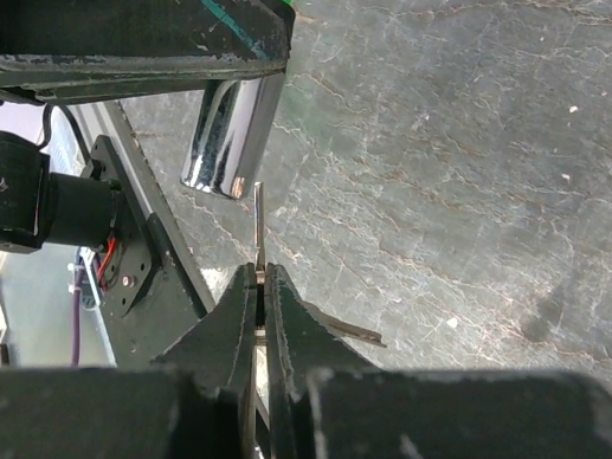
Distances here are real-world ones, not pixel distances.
> How far is the spot at x=356, y=420 from the spot at x=301, y=340? Answer in a sentence.
The distance of the spot at x=356, y=420 from the spot at x=301, y=340 is about 5.8 cm.
> What's the as-the-crow-flies distance from the spot at x=542, y=279 to the spot at x=173, y=280? Answer in a sentence.
The distance from the spot at x=542, y=279 to the spot at x=173, y=280 is 26.6 cm.
> Looking at this photo, what's the depth of the spot at x=542, y=279? Answer in a sentence.
The distance from the camera to the spot at x=542, y=279 is 20.0 cm.
> Seen from the camera, which is farther off, the spot at x=198, y=415 or the spot at x=173, y=280? Answer in a sentence.
Seen from the camera, of the spot at x=198, y=415 and the spot at x=173, y=280 the further one is the spot at x=173, y=280.
> the depth at the spot at x=435, y=278? Answer in a sentence.
The spot at x=435, y=278 appears at a camera distance of 23.2 cm.
> Along the viewing direction, how far away is the spot at x=301, y=340? Answer in a sentence.
The range from the camera to the spot at x=301, y=340 is 9.0 cm.
> Which object, the spot at x=356, y=420 or the spot at x=529, y=109, has more distance to the camera? Answer in a sentence.
Out of the spot at x=356, y=420 and the spot at x=529, y=109, the one further from the camera is the spot at x=529, y=109.
